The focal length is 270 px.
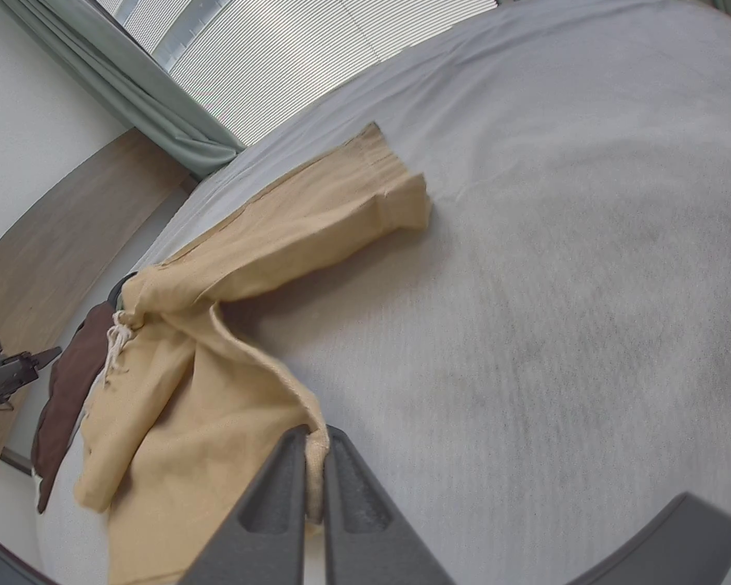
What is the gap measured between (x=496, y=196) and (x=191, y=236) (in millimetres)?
526

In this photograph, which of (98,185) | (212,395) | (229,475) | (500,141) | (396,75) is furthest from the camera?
(98,185)

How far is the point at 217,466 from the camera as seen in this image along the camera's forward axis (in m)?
0.098

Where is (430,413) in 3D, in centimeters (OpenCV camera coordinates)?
(2.2, 3.9, 8.5)

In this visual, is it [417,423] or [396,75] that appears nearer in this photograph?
[417,423]

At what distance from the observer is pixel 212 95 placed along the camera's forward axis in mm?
903

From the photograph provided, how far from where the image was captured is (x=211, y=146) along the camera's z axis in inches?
38.72

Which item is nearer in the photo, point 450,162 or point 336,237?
point 336,237

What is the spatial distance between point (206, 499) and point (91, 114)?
5.197 feet

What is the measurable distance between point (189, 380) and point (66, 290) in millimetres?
968

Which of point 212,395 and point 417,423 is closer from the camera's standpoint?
point 417,423

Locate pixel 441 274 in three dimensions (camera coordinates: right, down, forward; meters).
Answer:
(0.033, -0.008, 0.117)

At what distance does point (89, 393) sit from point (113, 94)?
1287mm

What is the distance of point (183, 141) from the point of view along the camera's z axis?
0.923 metres

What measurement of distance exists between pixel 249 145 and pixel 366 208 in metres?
1.304

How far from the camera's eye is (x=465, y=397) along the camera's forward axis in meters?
0.082

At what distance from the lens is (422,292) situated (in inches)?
4.58

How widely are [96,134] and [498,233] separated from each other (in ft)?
4.997

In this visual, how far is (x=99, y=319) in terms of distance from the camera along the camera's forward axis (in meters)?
0.377

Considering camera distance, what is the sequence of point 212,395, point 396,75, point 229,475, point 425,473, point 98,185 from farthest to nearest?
point 98,185, point 396,75, point 212,395, point 229,475, point 425,473

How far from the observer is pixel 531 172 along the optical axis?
0.398 feet

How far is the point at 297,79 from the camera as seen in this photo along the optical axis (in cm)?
91.1

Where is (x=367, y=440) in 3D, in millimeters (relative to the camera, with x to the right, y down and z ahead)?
(2, 52, 88)
